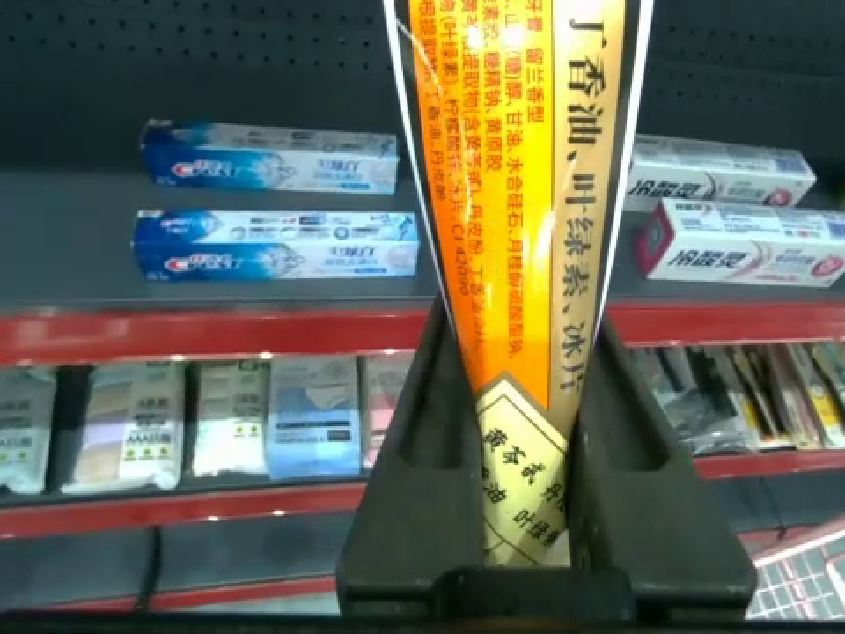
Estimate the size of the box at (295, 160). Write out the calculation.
Real size ~ 20.1 cm
Edges: (140, 151), (397, 166)
Size in pixels = sqrt((397 - 140)**2 + (166 - 151)**2) = 257 px
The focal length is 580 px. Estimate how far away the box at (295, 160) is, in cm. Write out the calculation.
Depth = focal length * real size / size in pixels = 580 * 20.1 / 257 = 45.4 cm
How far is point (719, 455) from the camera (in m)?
0.897
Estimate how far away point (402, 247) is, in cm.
43.9
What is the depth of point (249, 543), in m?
1.075
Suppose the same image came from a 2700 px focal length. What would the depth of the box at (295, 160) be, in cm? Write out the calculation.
Depth = focal length * real size / size in pixels = 2700 * 20.1 / 257 = 211.2 cm
